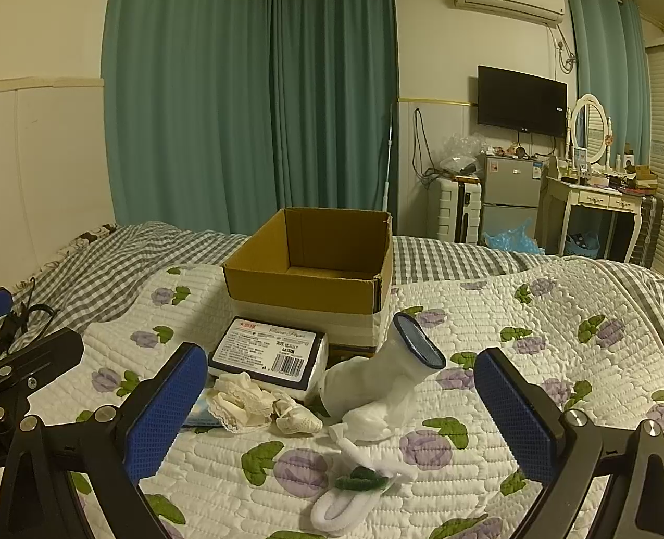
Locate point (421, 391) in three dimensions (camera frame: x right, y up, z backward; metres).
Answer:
(0.095, -0.131, -0.318)

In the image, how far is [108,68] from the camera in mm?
666

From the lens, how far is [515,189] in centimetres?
167.2

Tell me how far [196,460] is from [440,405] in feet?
0.784

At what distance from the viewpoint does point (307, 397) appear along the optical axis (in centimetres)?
29.6

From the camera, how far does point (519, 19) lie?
58.82 inches

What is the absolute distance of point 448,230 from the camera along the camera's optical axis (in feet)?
6.018

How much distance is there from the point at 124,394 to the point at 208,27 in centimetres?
163.7

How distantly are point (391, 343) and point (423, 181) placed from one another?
2081 millimetres

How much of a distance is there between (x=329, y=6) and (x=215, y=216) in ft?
5.710

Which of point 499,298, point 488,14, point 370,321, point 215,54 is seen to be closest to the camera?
point 370,321

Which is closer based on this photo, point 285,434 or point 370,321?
point 285,434

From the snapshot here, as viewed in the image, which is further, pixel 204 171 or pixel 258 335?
pixel 204 171

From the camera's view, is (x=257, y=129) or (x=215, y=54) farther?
(x=257, y=129)

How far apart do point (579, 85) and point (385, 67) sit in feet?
4.954

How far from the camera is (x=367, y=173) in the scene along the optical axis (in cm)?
225.3

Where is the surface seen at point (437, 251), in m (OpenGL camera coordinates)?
(0.200, 0.034, -0.590)

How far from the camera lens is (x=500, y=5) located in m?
1.414

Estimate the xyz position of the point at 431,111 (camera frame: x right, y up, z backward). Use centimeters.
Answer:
(68.0, 107.8, -193.3)

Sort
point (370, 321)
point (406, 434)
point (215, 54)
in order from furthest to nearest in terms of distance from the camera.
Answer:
point (215, 54)
point (370, 321)
point (406, 434)

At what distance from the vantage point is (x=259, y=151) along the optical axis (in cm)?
199.9

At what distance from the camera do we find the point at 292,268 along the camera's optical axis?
0.572 metres

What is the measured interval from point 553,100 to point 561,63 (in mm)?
361
